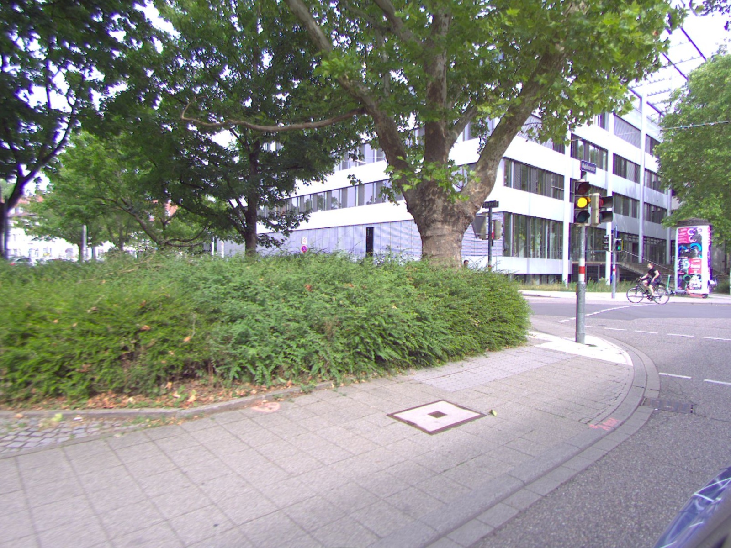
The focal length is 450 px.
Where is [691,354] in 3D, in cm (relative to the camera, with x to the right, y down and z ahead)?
(583, 138, 843)

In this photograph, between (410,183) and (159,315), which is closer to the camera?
(159,315)

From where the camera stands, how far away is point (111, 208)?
79.1ft

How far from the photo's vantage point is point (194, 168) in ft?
53.4

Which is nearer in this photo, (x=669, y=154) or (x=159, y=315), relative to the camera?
(x=159, y=315)

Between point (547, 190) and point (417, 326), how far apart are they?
114ft

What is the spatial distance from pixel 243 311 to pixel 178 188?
12.4 metres

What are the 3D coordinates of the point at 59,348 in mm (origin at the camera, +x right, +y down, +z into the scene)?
(-2997, 701, 4318)

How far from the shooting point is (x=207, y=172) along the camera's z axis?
15.8 meters

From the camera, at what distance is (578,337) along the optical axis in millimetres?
9610

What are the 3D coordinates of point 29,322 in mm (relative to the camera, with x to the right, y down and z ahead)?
(-3357, 464, 4376)

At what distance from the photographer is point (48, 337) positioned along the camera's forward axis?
4355 mm

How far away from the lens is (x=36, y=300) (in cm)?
476

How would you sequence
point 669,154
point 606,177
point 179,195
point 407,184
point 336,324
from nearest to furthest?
point 336,324 < point 407,184 < point 179,195 < point 669,154 < point 606,177

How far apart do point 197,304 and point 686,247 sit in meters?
28.4

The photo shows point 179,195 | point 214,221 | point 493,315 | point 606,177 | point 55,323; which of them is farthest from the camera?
point 606,177

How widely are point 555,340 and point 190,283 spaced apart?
22.6 ft

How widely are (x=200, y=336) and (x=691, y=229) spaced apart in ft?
93.5

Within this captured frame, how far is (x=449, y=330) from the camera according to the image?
664cm

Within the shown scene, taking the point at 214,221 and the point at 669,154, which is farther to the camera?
the point at 669,154

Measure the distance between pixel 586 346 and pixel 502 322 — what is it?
1961 mm

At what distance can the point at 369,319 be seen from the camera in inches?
233

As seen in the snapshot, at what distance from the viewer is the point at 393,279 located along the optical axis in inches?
268
